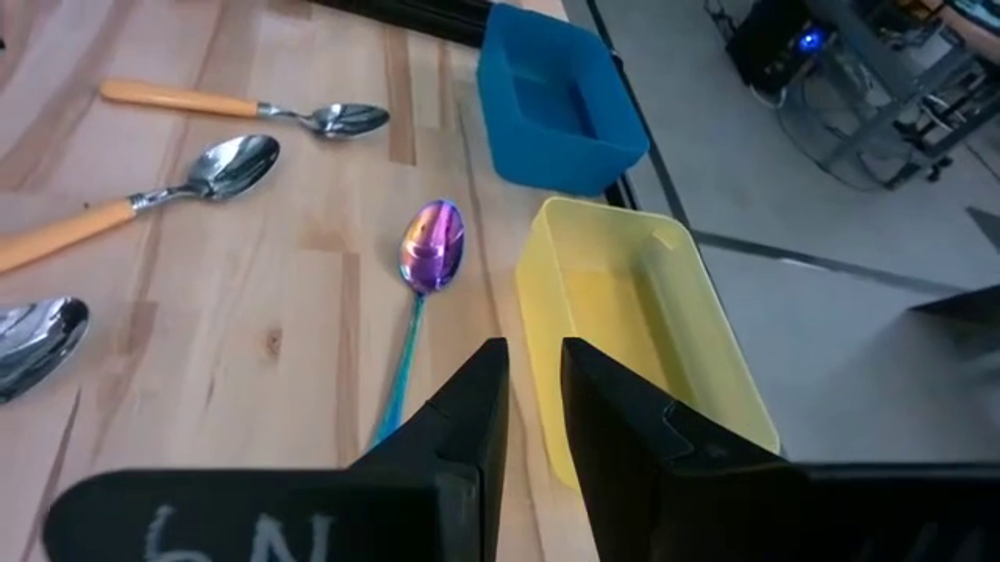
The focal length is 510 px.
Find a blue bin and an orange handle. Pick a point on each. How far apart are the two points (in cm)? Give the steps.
Blue bin: pixel (567, 64), depth ≈ 55.2 cm
Orange handle: pixel (119, 91), depth ≈ 33.9 cm
Offset across the image ≈ 34.9 cm
Depth offset = 55.2 - 33.9 = 21.3 cm
Straight-line distance = sqrt(offset across the image^2 + depth offset^2) = sqrt(34.9^2 + 21.3^2) = 40.9 cm
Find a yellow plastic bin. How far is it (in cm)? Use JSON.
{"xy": [613, 278], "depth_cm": 41.9}
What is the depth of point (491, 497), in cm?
6.3
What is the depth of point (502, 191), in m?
0.43
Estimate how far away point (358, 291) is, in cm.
32.7
